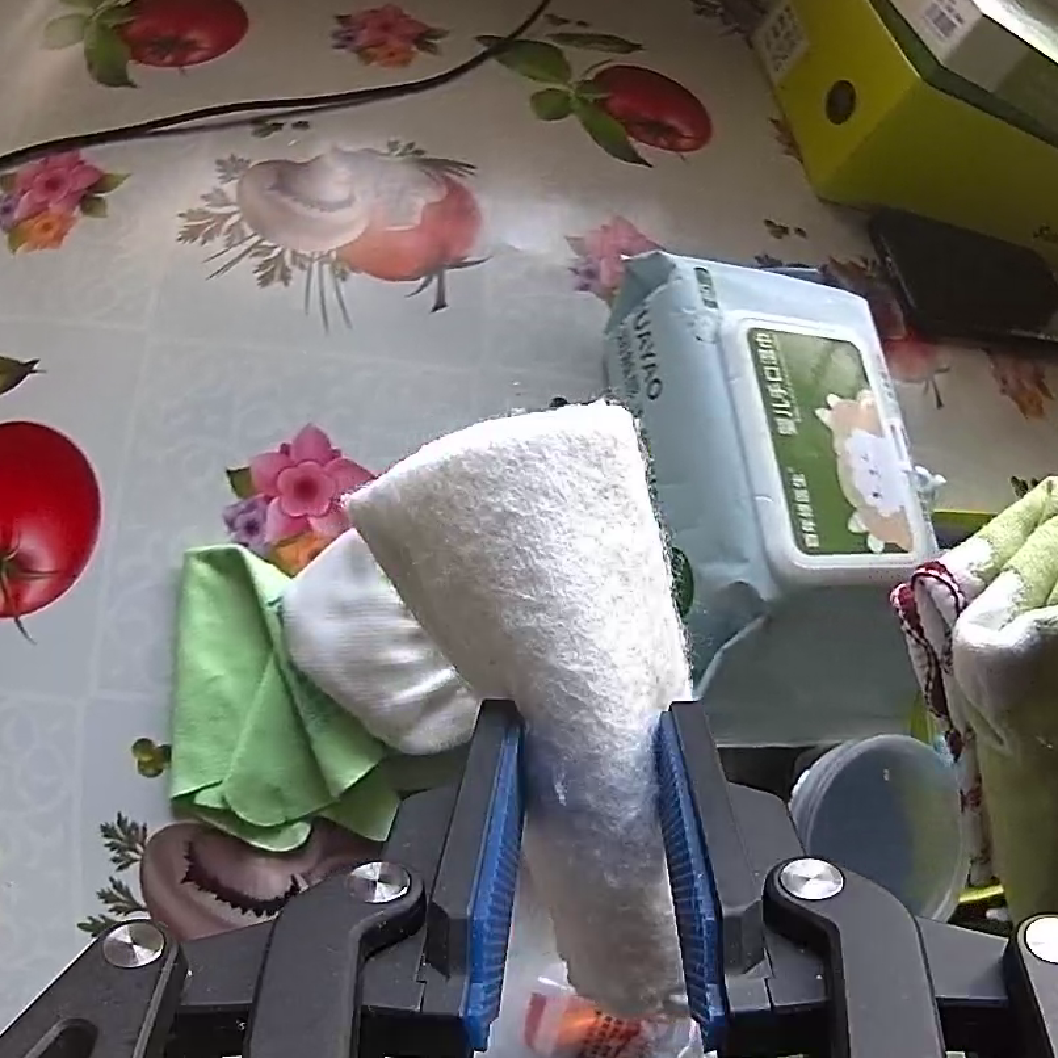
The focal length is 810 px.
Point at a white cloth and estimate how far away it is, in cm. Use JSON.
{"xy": [351, 633], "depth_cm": 21.5}
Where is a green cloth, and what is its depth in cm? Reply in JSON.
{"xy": [1050, 638], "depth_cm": 12.0}
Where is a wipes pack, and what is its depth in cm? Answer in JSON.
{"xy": [752, 377], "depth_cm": 25.2}
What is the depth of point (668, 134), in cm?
38.1
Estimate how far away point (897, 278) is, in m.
0.40
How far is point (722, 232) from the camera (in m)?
0.36
